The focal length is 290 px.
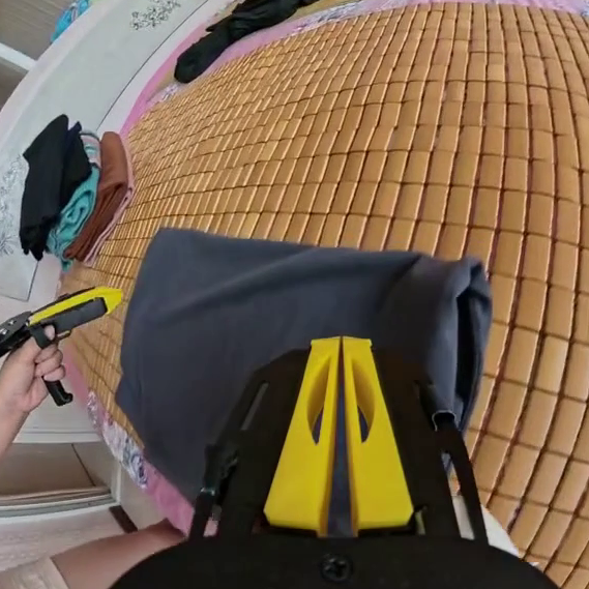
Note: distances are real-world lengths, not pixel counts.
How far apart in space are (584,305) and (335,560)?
199mm

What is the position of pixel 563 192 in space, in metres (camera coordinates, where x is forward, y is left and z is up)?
(0.146, -0.188, 0.085)

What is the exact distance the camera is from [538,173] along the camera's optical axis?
0.160 meters

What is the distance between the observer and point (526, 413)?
125mm

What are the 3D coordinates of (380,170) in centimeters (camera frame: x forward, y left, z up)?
(23.9, -7.2, 11.2)

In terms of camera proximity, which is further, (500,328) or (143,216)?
(143,216)

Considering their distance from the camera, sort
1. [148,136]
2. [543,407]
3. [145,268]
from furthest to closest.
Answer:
[148,136] > [145,268] > [543,407]

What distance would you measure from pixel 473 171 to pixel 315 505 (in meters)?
0.241

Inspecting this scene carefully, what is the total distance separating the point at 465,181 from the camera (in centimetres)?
19.2

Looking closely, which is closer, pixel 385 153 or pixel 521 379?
pixel 521 379

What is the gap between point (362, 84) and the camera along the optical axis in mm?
287

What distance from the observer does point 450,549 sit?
0.035m

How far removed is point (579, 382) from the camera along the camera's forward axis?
0.112 meters

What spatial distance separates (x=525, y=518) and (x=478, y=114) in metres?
0.316

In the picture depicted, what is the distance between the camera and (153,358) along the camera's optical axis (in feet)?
1.100

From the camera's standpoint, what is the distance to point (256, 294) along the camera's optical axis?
269 millimetres

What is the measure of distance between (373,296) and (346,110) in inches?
8.79

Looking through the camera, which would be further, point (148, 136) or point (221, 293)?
point (148, 136)

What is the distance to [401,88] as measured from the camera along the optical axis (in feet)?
0.835

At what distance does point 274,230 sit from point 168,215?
0.230m

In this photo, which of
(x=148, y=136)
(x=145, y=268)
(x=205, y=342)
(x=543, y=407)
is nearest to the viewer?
(x=543, y=407)

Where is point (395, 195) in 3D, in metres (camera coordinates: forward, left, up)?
(0.225, -0.081, 0.084)

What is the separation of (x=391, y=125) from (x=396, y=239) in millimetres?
127
